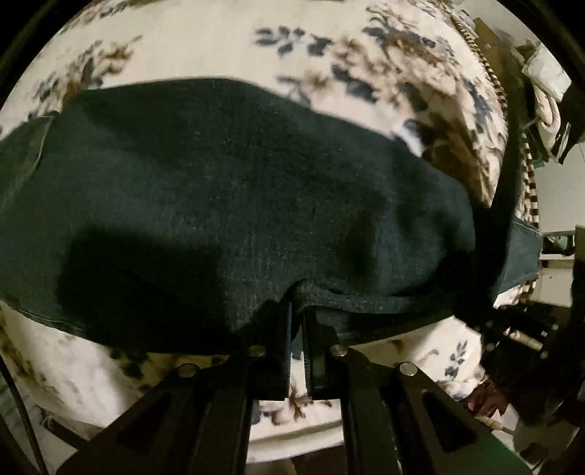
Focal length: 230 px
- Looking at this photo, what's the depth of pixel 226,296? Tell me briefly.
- Measured from the camera, pixel 226,296 is 13.0 cm away.
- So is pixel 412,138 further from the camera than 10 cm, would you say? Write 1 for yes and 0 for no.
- 1
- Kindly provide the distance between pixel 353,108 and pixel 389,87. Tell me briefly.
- Between pixel 353,108 and pixel 389,87, the distance is 7.4 cm.
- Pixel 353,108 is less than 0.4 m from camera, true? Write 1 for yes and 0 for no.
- 1
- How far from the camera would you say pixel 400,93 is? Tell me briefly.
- Along the camera's viewing axis, pixel 400,93 is 18.5 cm out.
